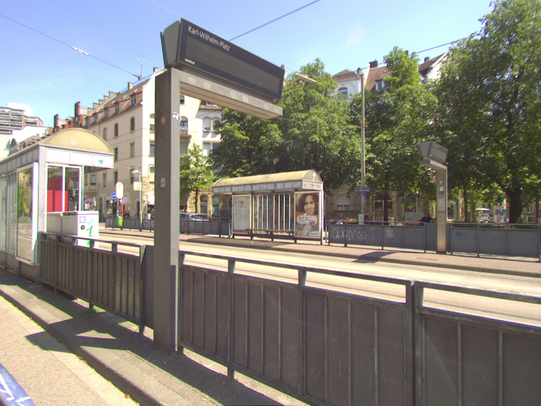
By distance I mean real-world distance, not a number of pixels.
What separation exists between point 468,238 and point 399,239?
80.2 inches

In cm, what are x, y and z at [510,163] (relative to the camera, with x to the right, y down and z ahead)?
(1367, -217, 1951)

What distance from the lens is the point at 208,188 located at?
149 feet

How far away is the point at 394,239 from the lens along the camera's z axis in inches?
455

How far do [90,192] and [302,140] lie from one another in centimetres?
3978

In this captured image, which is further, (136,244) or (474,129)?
(474,129)

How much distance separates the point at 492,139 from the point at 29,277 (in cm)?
1899

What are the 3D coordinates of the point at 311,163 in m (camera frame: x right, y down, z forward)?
(3.51, -3.26, 29.12)

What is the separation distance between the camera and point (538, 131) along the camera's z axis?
688 inches

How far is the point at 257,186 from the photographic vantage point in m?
13.9

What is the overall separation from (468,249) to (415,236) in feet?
5.01

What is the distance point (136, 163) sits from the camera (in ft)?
145

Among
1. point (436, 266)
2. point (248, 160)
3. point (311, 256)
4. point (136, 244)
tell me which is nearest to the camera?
point (436, 266)

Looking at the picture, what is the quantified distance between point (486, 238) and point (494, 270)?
203cm

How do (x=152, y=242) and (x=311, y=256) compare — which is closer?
(x=311, y=256)

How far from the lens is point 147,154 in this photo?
144 ft

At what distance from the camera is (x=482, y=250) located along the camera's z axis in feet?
32.4

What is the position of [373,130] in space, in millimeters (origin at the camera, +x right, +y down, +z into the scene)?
(8133, -5593, 26760)

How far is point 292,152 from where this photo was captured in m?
27.7

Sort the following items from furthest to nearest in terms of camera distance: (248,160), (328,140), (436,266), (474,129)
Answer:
(248,160), (328,140), (474,129), (436,266)

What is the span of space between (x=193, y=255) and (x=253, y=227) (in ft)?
16.0

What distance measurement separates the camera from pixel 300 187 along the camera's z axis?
12.5 metres

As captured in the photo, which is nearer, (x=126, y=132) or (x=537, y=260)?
(x=537, y=260)
